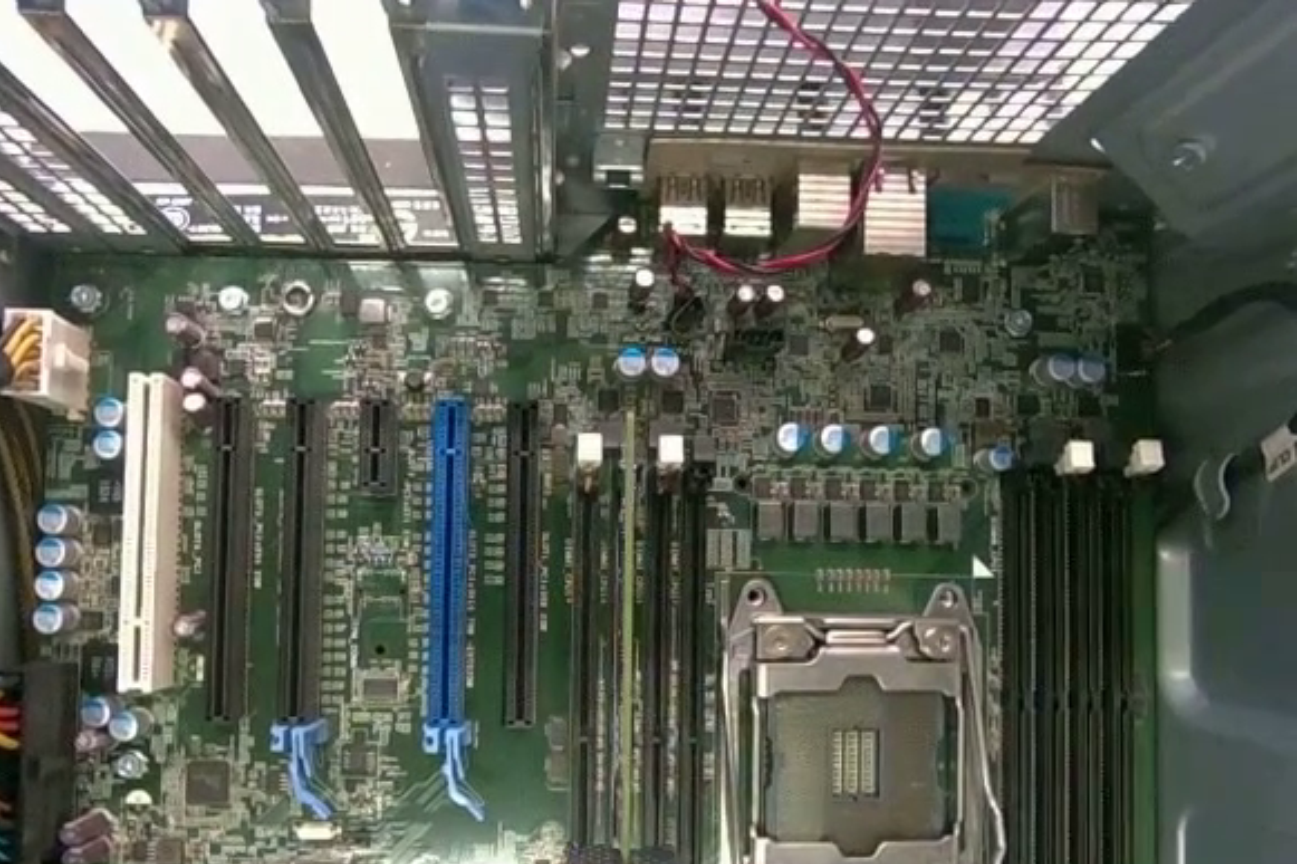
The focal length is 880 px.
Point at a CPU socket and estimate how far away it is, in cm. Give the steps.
Location: (862, 809)
Edges: (721, 758), (986, 764)
Span in the image = √((986 − 721)² + (764 − 758)²) = 265 px
Real span ≈ 7.7 cm
Depth = focal length × real span ÷ span in the image = 880 × 7.7 ÷ 265 = 25.6 cm
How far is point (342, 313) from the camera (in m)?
0.252
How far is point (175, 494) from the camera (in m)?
0.245
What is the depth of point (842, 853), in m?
0.247
